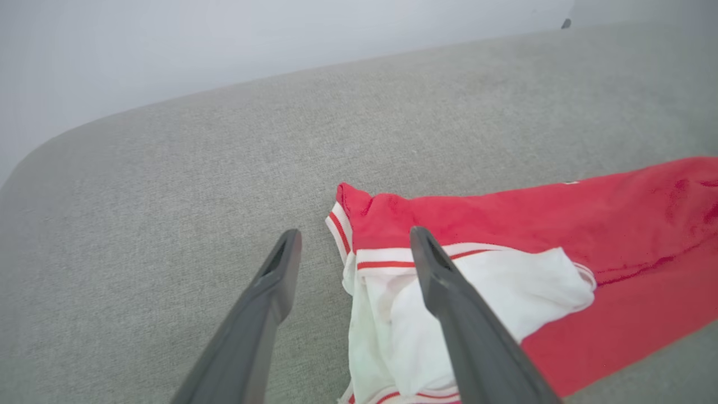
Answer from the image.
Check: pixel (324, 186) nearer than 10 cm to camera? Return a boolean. False
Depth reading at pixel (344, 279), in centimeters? The depth is 19.5 cm.
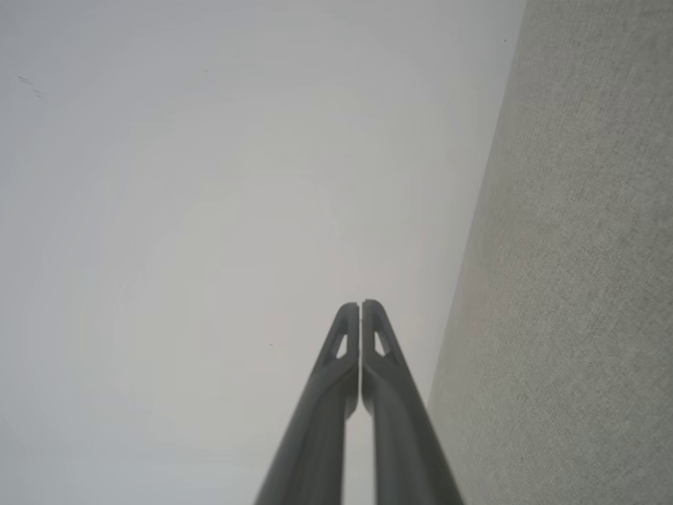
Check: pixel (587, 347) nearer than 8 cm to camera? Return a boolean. False
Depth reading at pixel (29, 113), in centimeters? The depth is 45.6 cm.
